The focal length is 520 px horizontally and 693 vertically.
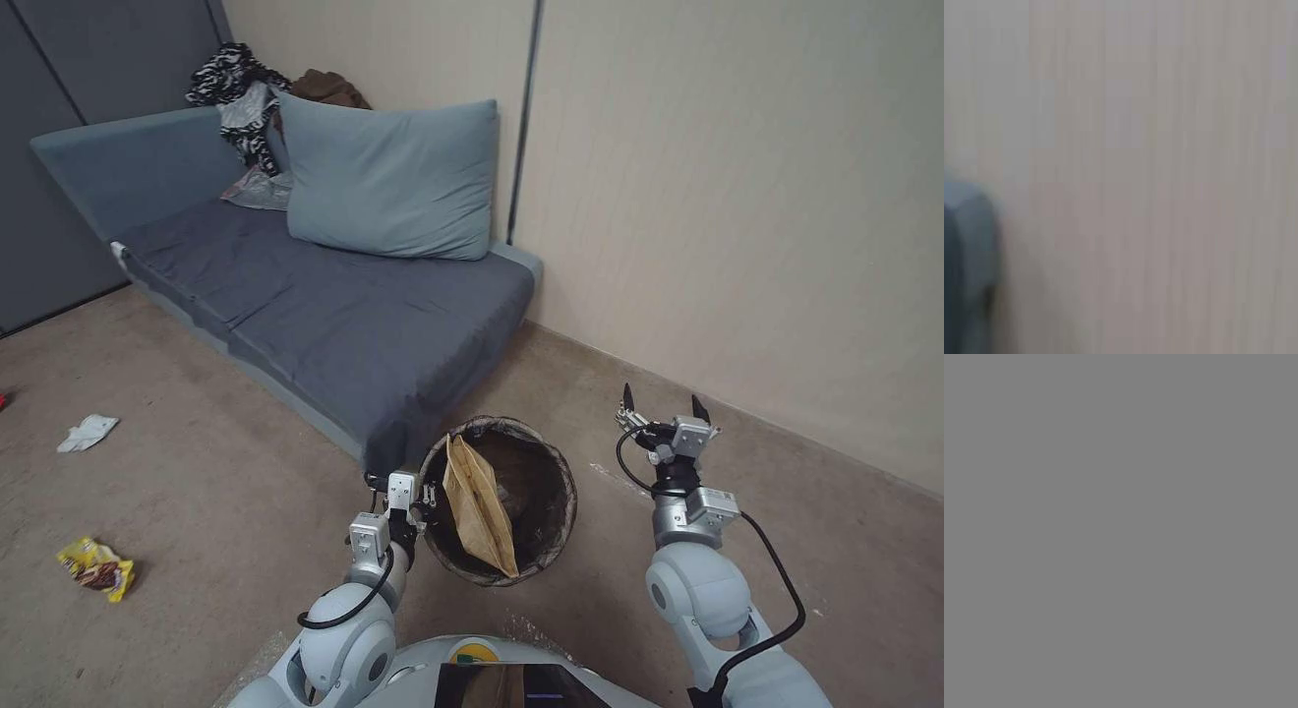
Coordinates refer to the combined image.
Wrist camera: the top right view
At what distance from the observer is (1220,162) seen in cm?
60.4

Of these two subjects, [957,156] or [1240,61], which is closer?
[1240,61]

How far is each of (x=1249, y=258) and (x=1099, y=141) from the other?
20.7 centimetres

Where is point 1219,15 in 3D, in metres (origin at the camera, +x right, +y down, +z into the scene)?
(0.101, -0.124, 0.572)

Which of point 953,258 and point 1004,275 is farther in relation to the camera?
point 1004,275

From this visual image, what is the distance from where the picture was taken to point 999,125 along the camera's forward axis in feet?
2.28

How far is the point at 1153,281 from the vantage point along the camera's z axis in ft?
2.18

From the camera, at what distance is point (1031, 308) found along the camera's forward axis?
2.435 feet

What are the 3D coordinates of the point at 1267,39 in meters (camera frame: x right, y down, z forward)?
(0.148, -0.104, 0.561)

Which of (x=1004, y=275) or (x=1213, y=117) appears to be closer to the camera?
(x=1213, y=117)

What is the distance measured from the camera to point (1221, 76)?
1.916ft

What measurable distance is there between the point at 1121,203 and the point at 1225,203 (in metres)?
0.13

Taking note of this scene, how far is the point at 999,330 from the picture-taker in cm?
77.0

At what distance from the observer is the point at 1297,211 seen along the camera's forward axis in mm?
586

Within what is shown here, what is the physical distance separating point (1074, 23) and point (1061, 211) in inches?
7.15

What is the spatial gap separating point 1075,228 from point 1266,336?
0.26m

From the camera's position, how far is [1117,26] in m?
0.61

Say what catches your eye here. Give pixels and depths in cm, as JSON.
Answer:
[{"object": "wall", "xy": [1230, 142], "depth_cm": 59.5}]
